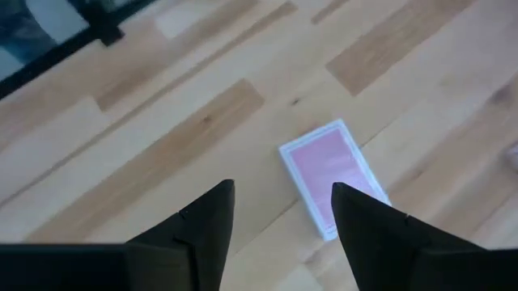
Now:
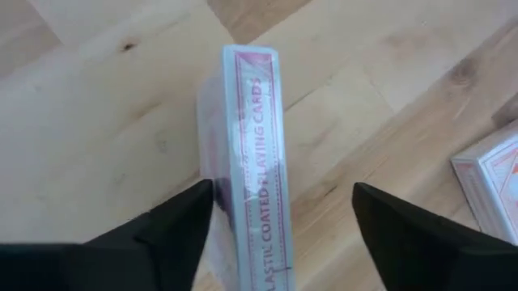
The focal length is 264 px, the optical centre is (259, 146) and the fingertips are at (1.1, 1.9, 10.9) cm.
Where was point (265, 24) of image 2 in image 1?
[365, 84]
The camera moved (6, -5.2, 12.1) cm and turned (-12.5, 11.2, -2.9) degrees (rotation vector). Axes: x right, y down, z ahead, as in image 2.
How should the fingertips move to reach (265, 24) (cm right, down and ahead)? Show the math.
Same point in image 1: (365, 84)
Lens distortion: small
With the camera's turn undone = (365, 84) rotated by (12.5, -11.2, 2.9) degrees = (319, 29)
Shift in x = 319 - 265 = 54 px
Pixels from centre = 319 - 259 = 60 px
Depth = (focal length × move right - pixels from centre × move ahead) / shift = (264 × 6 - 60 × 12.1) / 54 = (1584 - 726) / 54 = 858 / 54 = 15.9 cm
Right of the camera = (x - centre x) × depth / focal length = (265 - 259) × 15.9 / 264 = 0.4 cm
Down from the camera = (y - centre y) × depth / focal length = (24 - 146) × 15.9 / 264 = -7.3 cm
From the fingertips = (right, down, depth) - fingertips = (0.4, -7.3, 15.9) - (1.1, 1.9, 10.9) = (-0.7, -9.2, 5.0) cm
Between the fingers? no
